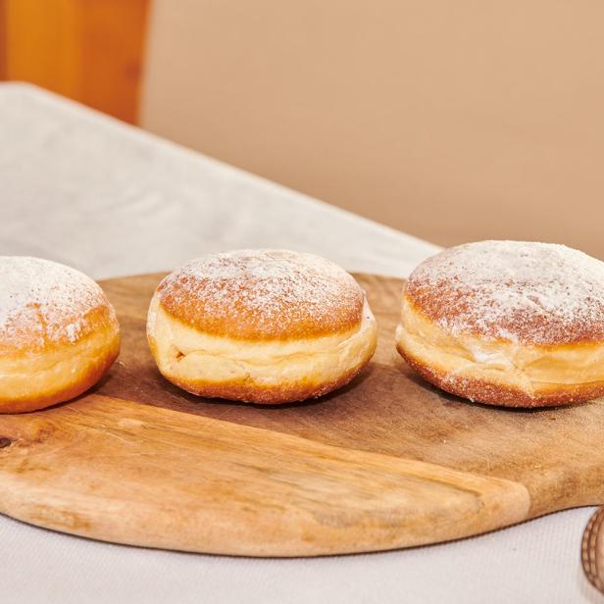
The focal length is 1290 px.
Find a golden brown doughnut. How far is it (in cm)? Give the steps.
Location: (261, 327)
Edge pixels: (147, 325), (375, 328)
Apparent size = √((375 - 147)² + (328 - 325)²) = 228 px
Real size ≈ 8.9 cm
Distance = focal length × real size / apparent size = 1290 × 8.9 / 228 = 50.4 cm
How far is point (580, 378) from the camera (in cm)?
51.1
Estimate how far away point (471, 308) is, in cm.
50.8
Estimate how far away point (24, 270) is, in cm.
50.8
